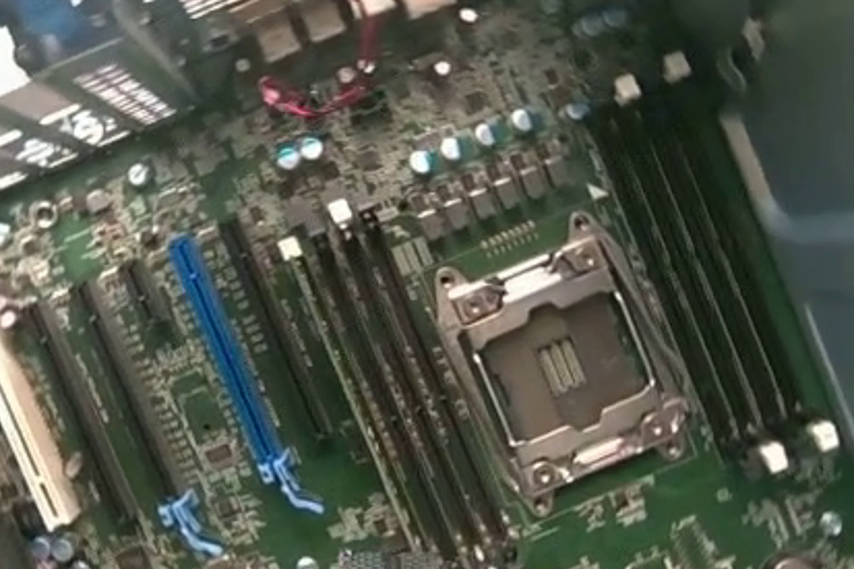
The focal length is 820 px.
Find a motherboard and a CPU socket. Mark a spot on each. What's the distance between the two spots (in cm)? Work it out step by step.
Motherboard: pixel (464, 319), depth: about 30.8 cm
CPU socket: pixel (561, 354), depth: about 31.3 cm
Offset in the image plane: about 4.1 cm
Depth offset = 31.3 - 30.8 = 0.5 cm
Total distance = sqrt(offset in the image plane^2 + depth offset^2) = sqrt(4.1^2 + 0.5^2) = 4.1 cm
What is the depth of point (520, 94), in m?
0.311
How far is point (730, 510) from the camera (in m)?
0.316
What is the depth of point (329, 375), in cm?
31.4
